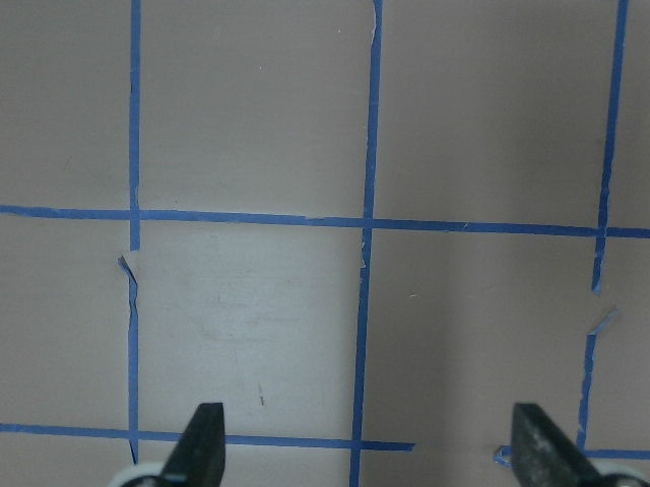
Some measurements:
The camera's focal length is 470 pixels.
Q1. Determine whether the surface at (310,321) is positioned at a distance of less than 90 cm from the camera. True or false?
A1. true

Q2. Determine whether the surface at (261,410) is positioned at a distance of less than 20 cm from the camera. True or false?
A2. false

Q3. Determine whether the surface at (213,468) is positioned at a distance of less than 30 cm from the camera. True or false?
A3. true

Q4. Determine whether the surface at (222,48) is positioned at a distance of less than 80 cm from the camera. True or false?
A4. true

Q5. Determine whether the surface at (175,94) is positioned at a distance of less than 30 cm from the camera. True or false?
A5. false

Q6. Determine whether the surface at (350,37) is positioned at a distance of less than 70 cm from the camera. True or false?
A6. true

